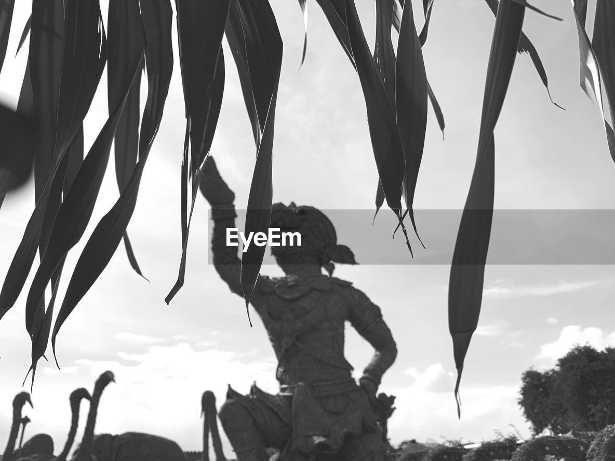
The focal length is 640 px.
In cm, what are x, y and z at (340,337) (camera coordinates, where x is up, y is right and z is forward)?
(-79, 24, 471)

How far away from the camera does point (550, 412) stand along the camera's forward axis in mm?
29271

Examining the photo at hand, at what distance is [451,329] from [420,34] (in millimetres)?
633

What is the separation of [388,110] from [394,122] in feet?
0.07

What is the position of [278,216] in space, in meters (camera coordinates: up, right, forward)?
(0.11, -0.22, 4.88)

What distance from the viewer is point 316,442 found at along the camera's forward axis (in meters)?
4.29

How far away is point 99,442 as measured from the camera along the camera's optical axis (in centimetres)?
759

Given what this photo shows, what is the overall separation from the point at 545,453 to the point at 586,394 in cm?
2299

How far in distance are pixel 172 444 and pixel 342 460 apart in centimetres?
400

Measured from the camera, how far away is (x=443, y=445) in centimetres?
900

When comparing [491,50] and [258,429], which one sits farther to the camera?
[258,429]

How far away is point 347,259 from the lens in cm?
504

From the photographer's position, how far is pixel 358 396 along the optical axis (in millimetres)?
4586

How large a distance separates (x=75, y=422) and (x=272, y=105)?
6.77 m

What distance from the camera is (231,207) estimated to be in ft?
15.1

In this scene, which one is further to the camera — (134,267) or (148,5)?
(134,267)

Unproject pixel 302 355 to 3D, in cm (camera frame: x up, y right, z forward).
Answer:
(-89, -4, 457)

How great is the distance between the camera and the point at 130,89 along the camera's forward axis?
1.12 m

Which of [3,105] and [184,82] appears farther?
[3,105]

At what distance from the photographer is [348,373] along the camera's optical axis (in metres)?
4.66

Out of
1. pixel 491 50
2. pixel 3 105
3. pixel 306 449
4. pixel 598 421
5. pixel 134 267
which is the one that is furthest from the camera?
pixel 598 421

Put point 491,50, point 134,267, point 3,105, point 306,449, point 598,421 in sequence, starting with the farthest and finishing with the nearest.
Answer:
point 598,421 > point 306,449 > point 134,267 > point 3,105 > point 491,50

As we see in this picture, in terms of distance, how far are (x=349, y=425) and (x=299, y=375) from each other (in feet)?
1.59
